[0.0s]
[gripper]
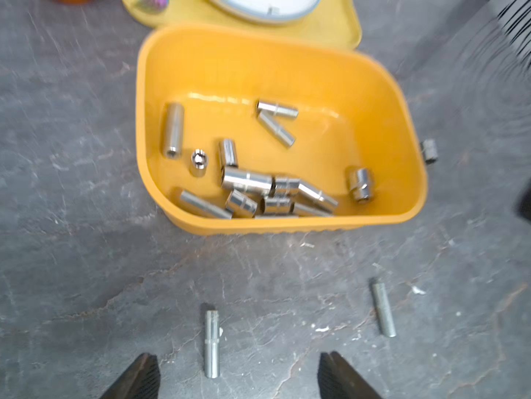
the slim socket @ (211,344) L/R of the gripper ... Left
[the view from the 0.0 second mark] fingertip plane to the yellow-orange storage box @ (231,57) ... 204 mm
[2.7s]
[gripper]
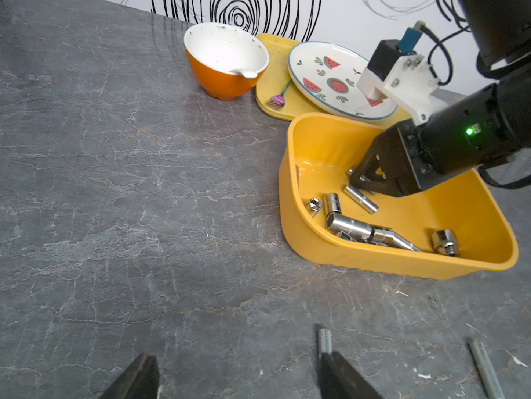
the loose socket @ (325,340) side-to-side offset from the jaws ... 78 mm right
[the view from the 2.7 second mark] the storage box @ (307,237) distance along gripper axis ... 132 mm
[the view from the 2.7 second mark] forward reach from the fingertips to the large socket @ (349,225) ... 181 mm
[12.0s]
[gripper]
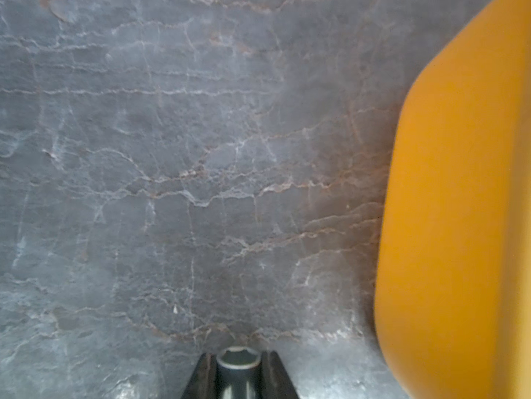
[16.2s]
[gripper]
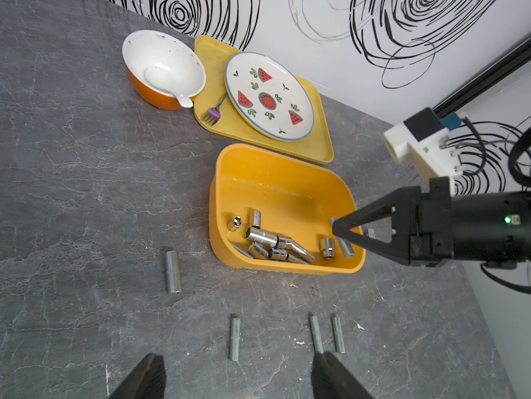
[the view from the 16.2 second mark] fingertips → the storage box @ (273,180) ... 342 mm
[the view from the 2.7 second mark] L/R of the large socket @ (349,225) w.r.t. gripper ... Right
